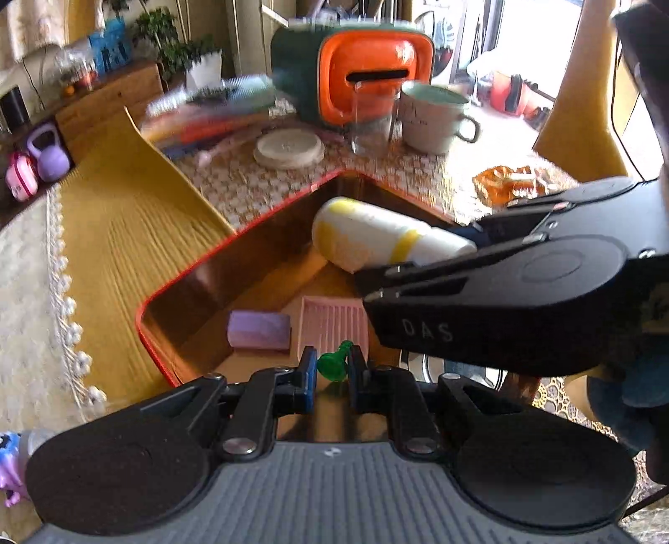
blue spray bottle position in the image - blue spray bottle not found
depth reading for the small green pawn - 14 cm
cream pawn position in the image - no cream pawn in this image
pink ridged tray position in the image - x=331, y=318
